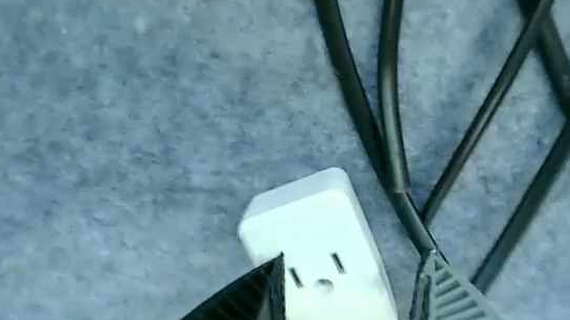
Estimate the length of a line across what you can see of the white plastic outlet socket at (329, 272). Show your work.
Actual size: about 2.7 cm
Edge pixels: (286, 290), (378, 253)
Apparent size = sqrt((378 - 286)^2 + (290 - 253)^2) = 99 px
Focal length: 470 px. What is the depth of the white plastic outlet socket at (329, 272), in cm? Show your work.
Depth = focal length * actual size / apparent size = 470 * 2.7 / 99 = 12.8 cm
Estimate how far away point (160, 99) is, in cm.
11.8
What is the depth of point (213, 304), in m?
0.108
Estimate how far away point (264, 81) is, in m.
0.115
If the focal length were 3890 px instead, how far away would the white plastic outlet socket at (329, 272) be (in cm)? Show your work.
Depth = focal length * actual size / apparent size = 3890 * 2.7 / 99 = 106.1 cm
